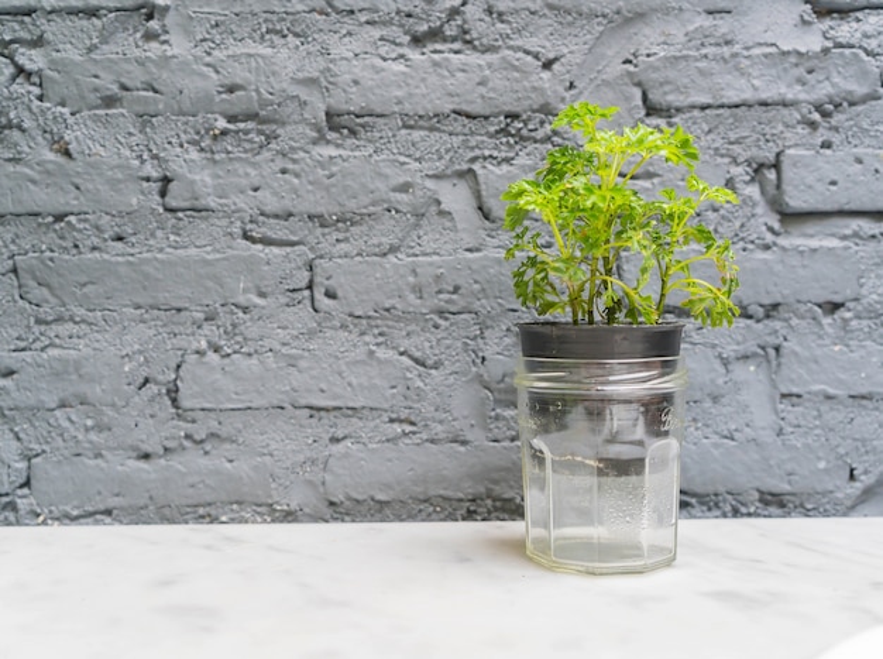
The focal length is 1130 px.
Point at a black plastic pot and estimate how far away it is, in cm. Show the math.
Pixel: (600, 340)
Edges: (521, 340), (680, 340)
Size in pixels = 680 − 521 = 159 px
True size ≈ 8.3 cm
Depth = focal length × true size ÷ size in pixels = 1130 × 8.3 ÷ 159 = 59.0 cm
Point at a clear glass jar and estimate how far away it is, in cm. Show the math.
Pixel: (603, 460)
Edges: (600, 361), (603, 573)
Size in pixels = √((603 − 600)² + (573 − 361)²) = 212 px
True size ≈ 11.2 cm
Depth = focal length × true size ÷ size in pixels = 1130 × 11.2 ÷ 212 = 59.7 cm
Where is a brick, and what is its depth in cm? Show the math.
Pixel: (145, 280)
Edges: (19, 280), (306, 277)
Size in pixels = √((306 − 19)² + (280 − 277)²) = 287 px
True size ≈ 18.0 cm
Depth = focal length × true size ÷ size in pixels = 1130 × 18.0 ÷ 287 = 70.9 cm
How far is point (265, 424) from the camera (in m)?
0.713
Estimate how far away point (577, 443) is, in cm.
59.9
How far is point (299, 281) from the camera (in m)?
0.712
